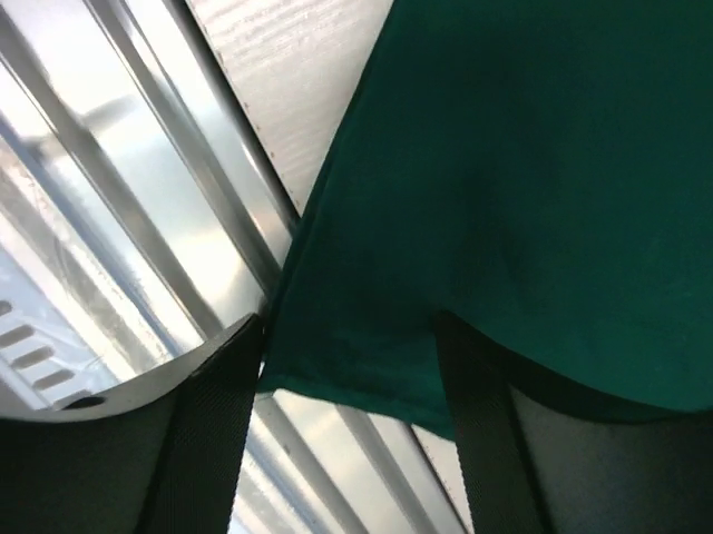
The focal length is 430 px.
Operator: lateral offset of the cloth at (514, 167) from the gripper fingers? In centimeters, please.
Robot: 4.8 cm to the right.
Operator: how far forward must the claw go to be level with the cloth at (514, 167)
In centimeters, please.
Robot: Around 2.1 cm forward.
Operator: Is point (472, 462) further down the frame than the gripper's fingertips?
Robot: Yes.
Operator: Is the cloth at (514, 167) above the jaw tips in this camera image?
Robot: Yes.
